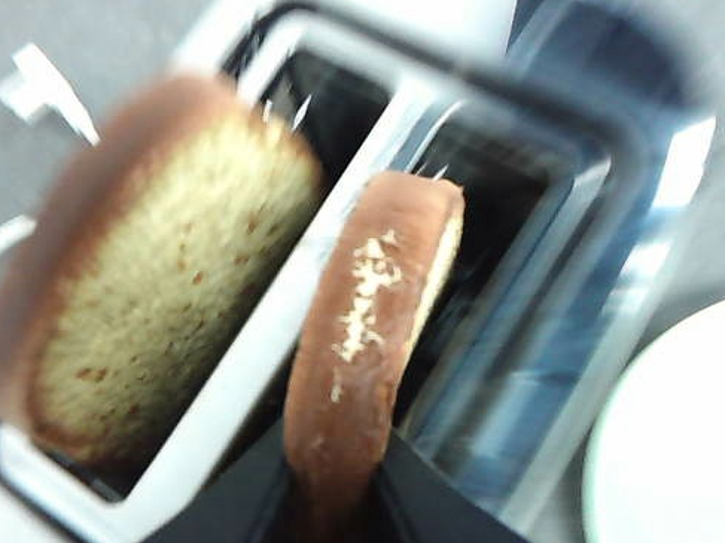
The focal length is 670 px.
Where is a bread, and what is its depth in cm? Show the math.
Pixel: (165, 228)
Opposite edges: (31, 434), (244, 106)
Span in pixels = sqrt((244 - 31)^2 + (434 - 106)^2) = 391 px
Real span ≈ 10.5 cm
Depth = focal length * real span / span in pixels = 670 * 10.5 / 391 = 18.0 cm
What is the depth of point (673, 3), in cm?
38.4
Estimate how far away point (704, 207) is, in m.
0.352
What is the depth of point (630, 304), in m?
0.176
